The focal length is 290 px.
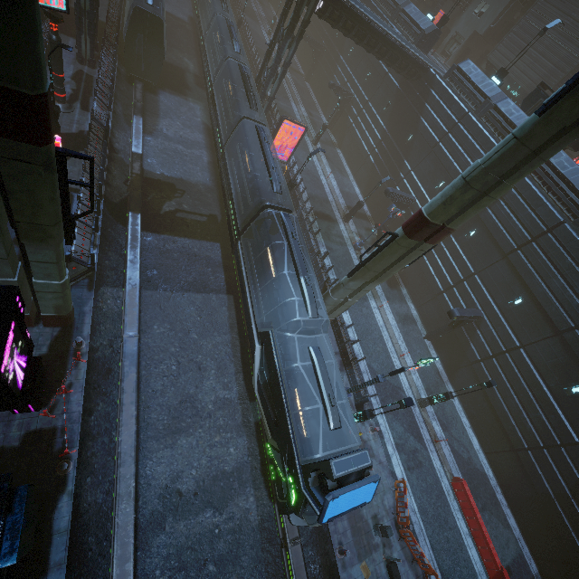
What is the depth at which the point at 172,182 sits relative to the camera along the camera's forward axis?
2145 centimetres

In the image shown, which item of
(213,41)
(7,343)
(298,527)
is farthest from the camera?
(213,41)

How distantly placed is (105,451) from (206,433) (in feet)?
13.7

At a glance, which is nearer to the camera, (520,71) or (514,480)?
(514,480)

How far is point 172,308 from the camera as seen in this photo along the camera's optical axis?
1645cm

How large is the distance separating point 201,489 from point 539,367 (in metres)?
21.5

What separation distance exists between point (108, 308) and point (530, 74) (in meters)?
43.5

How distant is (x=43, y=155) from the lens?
624 centimetres

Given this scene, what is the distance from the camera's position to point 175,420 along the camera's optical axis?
13703 mm

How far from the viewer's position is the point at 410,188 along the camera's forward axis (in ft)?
92.0

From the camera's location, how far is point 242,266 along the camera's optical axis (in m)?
16.6

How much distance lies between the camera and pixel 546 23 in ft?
94.4

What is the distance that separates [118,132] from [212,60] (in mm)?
12827

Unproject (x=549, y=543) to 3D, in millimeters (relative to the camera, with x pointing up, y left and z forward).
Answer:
(-15792, -16186, 18016)

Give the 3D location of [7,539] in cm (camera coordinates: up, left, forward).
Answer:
(-587, 661, 679)

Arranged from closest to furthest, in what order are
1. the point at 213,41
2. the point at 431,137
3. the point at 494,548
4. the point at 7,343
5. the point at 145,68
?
the point at 7,343 < the point at 494,548 < the point at 145,68 < the point at 431,137 < the point at 213,41

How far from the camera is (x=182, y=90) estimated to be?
93.0ft

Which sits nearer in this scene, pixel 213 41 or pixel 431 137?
pixel 431 137

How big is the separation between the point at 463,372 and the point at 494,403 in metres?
2.82

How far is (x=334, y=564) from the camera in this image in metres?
13.0

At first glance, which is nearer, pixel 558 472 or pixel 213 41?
pixel 558 472

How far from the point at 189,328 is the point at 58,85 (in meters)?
16.8

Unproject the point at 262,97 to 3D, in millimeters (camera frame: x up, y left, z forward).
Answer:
(17452, 2423, 26281)
